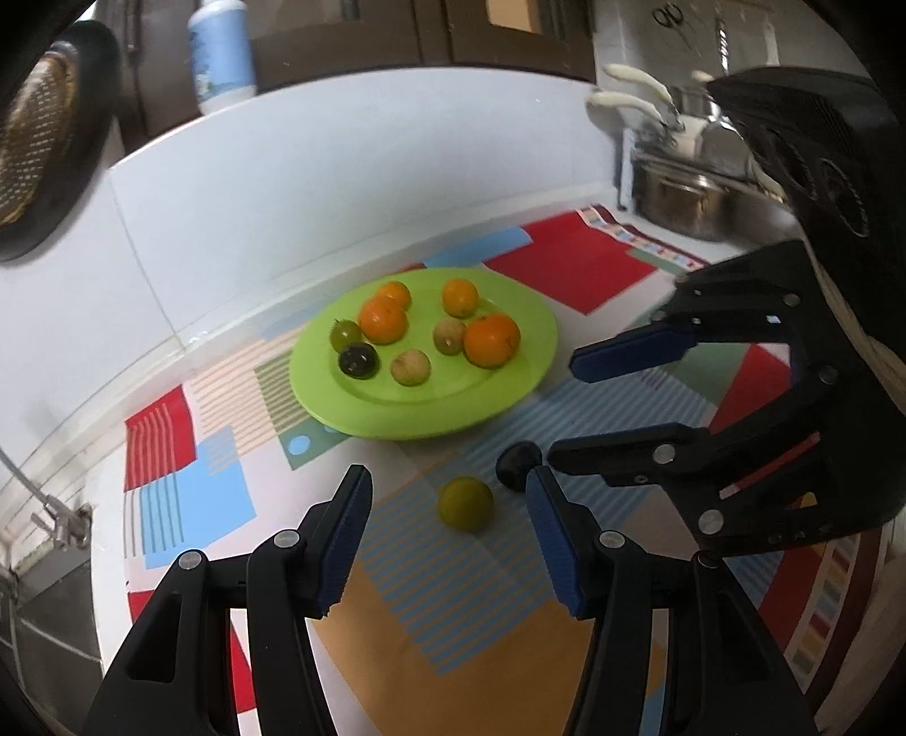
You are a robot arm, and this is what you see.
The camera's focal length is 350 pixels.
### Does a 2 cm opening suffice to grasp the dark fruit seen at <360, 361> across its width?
No.

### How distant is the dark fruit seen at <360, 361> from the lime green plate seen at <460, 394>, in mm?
distance from the lime green plate seen at <460, 394> to the dark fruit seen at <360, 361> is roughly 78 mm

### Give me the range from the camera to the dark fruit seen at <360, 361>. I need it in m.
The depth of the dark fruit seen at <360, 361> is 0.248 m.

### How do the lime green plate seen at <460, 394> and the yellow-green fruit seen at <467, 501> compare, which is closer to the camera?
Comparing the lime green plate seen at <460, 394> with the yellow-green fruit seen at <467, 501>, the nearer to the camera is the yellow-green fruit.

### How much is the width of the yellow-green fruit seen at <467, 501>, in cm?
Measured across, the yellow-green fruit seen at <467, 501> comes to 2.8 cm.

